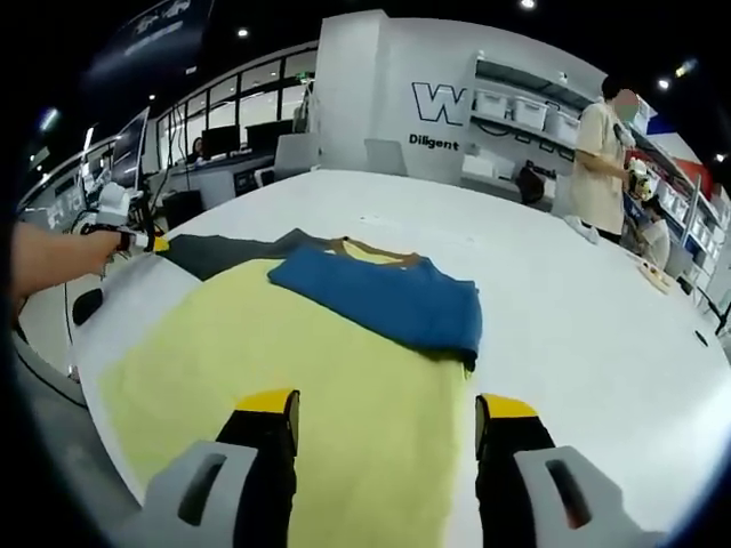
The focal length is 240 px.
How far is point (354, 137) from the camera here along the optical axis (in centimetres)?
212.2

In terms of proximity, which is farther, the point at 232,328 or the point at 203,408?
the point at 232,328

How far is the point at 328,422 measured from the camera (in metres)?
0.161

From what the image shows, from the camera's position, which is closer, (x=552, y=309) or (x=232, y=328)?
(x=232, y=328)

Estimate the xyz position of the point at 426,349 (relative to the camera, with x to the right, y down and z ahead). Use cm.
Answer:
(4.5, 6.1, 22.4)

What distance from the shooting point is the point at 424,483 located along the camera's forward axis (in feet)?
0.410

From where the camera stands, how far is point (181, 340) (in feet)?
0.650

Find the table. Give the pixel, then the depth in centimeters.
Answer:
[571, 319], 28.0 centimeters

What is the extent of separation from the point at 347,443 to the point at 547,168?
113.26 inches

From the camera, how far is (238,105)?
2722mm

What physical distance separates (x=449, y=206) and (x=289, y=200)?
17.98 inches

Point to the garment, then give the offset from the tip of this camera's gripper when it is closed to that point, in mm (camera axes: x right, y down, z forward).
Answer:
[286, 377], offset (-93, 24, 61)

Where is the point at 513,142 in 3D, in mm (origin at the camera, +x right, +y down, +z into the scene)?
(1381, -1499, 1888)

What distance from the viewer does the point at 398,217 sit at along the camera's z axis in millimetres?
530

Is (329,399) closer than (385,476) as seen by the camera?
No

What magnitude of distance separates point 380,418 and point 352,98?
2.663 metres

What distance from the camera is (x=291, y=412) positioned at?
0.277ft

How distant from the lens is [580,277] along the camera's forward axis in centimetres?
39.1
